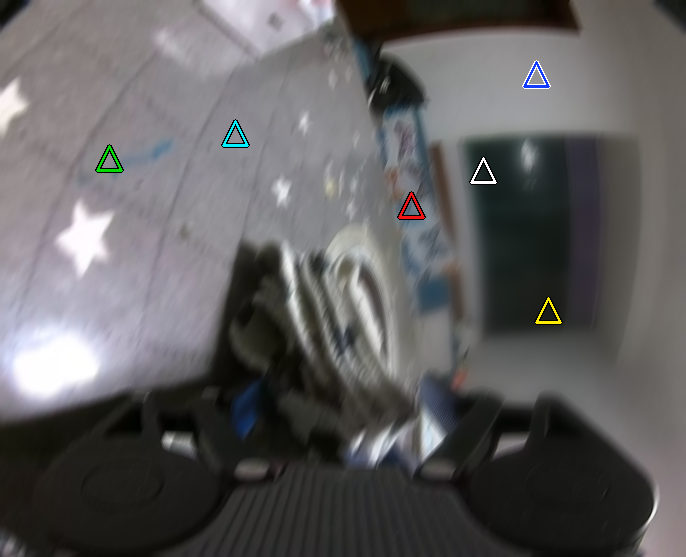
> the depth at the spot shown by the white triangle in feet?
8.2
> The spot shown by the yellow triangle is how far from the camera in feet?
9.6
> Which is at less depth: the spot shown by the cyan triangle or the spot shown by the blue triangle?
spot shown by the cyan triangle
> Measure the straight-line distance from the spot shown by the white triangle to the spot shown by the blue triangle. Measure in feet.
3.7
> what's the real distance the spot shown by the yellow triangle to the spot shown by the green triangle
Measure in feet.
11.9
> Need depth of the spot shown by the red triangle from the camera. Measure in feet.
6.3
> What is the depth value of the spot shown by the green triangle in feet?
0.3
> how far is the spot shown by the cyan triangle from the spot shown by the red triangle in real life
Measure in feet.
6.2
